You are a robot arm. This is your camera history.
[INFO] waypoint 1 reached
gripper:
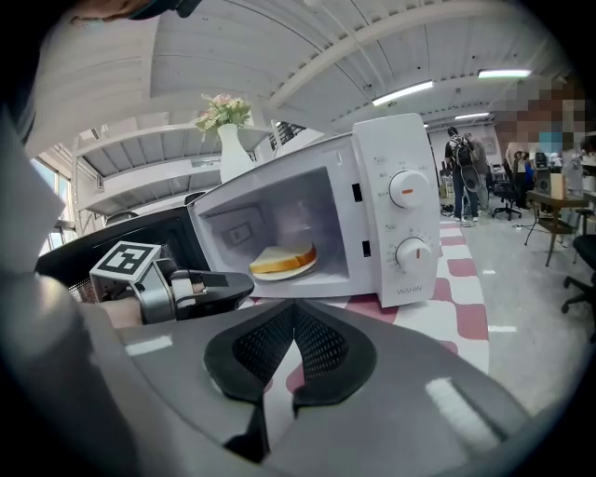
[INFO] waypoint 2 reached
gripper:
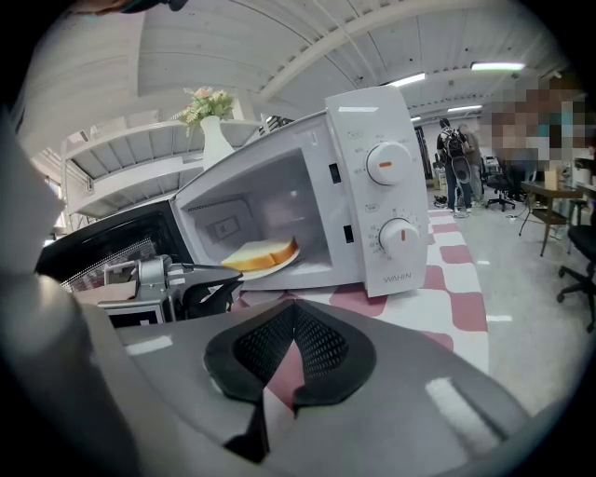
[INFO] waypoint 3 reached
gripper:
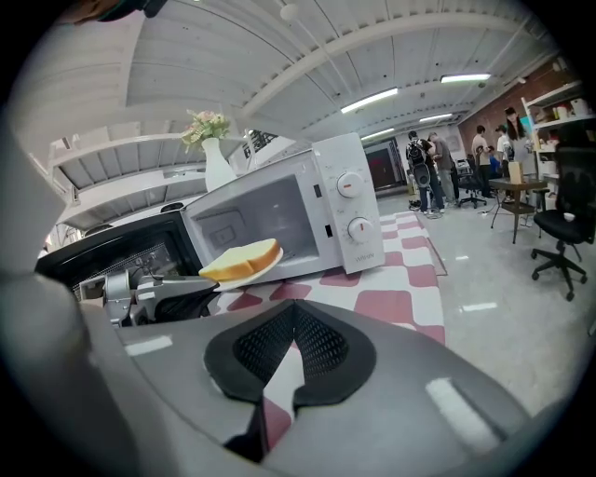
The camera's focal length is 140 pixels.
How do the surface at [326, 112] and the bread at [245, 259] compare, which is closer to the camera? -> the bread at [245, 259]
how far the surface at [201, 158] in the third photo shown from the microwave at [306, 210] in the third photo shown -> around 76.8 inches
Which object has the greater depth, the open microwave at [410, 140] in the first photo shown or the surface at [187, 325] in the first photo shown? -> the open microwave at [410, 140] in the first photo shown
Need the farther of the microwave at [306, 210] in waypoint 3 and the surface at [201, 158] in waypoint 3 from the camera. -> the surface at [201, 158] in waypoint 3
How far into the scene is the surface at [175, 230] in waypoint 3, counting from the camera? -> around 10.4 inches
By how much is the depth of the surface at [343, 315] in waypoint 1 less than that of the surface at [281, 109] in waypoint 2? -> 86.5 inches
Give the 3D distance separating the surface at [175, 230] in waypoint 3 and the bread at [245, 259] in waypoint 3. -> around 8.4 inches
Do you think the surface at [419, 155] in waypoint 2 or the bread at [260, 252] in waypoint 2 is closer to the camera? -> the surface at [419, 155] in waypoint 2
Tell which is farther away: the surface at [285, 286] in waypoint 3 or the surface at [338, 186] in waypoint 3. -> the surface at [285, 286] in waypoint 3
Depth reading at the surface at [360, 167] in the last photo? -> around 7.8 inches
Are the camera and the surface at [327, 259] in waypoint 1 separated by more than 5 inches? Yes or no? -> yes
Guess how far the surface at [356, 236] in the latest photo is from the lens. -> around 8.5 inches
